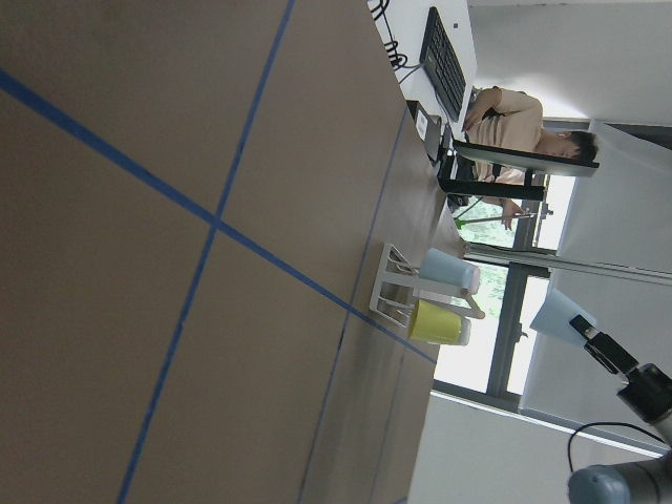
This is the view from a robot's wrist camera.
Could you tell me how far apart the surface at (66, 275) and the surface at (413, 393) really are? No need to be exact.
44 inches
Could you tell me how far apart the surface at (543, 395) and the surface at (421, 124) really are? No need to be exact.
77 inches
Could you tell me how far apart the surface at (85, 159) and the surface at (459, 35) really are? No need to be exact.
57 inches
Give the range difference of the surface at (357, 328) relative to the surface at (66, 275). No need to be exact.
21 inches
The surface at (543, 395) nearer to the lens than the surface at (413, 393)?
No
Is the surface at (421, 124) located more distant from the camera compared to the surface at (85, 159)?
Yes
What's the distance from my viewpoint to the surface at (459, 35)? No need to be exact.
60 inches
